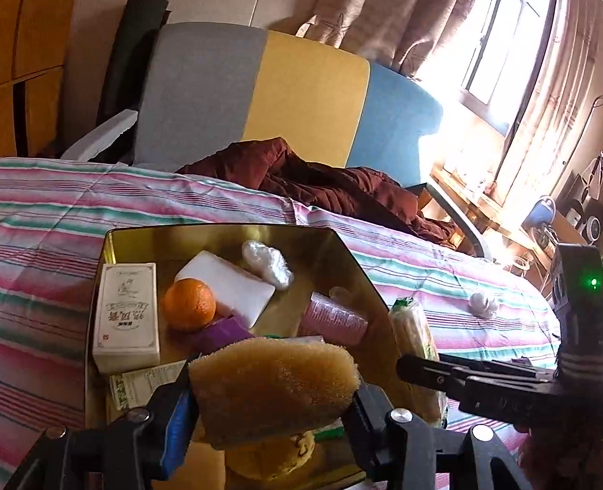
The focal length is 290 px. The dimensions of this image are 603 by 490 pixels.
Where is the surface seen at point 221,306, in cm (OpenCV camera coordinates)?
(-7.8, 6.0, 27.3)

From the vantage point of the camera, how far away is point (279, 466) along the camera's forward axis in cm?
14.6

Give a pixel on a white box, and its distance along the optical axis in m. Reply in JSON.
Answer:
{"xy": [129, 315], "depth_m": 0.191}

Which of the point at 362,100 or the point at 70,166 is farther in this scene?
the point at 362,100

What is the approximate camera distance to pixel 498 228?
103.3 centimetres

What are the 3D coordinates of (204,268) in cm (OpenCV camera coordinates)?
(-10.3, 2.4, 29.8)

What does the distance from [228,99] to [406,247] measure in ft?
2.381

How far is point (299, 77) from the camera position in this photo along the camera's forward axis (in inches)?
34.33

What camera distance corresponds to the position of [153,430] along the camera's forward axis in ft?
0.195

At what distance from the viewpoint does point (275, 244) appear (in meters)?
0.359

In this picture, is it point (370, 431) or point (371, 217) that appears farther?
point (371, 217)

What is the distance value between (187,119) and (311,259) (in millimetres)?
756

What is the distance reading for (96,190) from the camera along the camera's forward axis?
1.252ft

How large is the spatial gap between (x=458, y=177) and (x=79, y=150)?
1.564 m

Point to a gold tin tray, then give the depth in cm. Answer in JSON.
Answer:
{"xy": [351, 263], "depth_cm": 33.8}

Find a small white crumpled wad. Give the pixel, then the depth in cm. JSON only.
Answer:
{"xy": [484, 303], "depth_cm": 45.1}

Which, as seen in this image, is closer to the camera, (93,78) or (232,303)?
(232,303)

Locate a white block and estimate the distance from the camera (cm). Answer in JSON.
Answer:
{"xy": [234, 288], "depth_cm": 29.1}

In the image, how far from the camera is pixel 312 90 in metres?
0.898

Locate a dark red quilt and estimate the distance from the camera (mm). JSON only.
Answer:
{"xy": [323, 182], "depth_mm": 653}

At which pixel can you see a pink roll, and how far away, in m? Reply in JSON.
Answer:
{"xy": [332, 319], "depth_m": 0.282}

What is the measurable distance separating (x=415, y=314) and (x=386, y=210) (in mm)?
478

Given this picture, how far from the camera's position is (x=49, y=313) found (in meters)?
0.207
